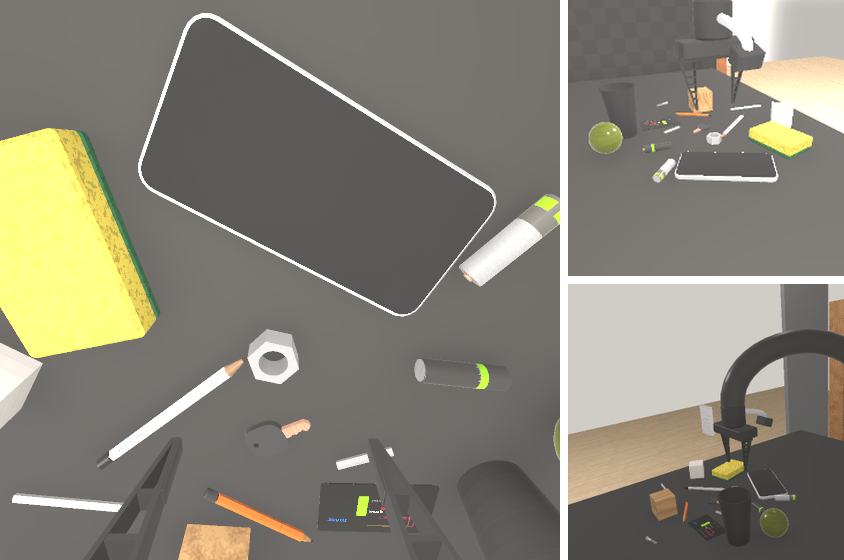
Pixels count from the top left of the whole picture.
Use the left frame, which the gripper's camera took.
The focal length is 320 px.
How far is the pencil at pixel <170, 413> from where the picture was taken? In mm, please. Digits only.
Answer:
203
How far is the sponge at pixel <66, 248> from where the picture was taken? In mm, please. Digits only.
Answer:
145
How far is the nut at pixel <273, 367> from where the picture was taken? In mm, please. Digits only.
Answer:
191
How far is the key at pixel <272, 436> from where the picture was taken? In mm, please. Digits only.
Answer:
215
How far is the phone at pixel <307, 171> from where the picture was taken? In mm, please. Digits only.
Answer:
147
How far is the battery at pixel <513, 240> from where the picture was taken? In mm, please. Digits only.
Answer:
153
